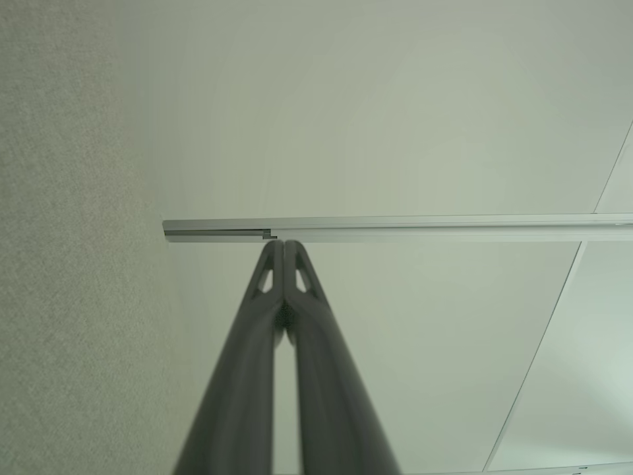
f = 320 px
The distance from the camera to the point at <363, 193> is 74 cm.
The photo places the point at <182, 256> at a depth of 78 cm.
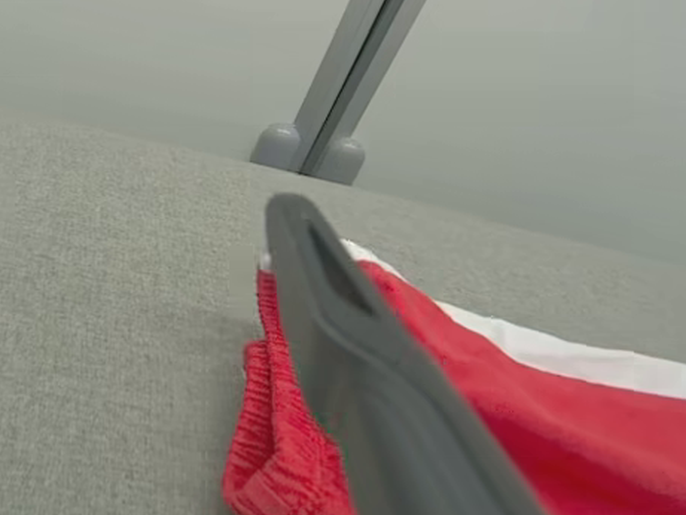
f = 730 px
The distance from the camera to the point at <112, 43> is 64 cm.
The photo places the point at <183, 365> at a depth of 28 cm.
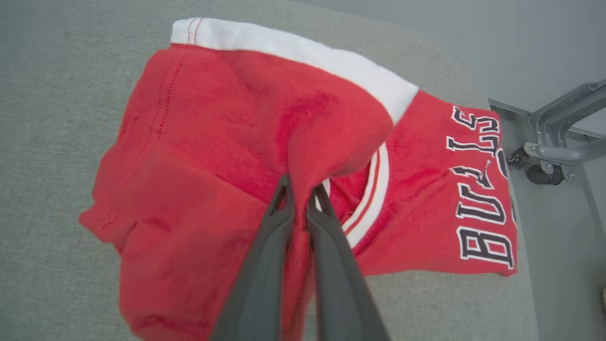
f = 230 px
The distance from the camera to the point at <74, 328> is 13 cm.
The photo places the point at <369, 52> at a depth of 25 cm.
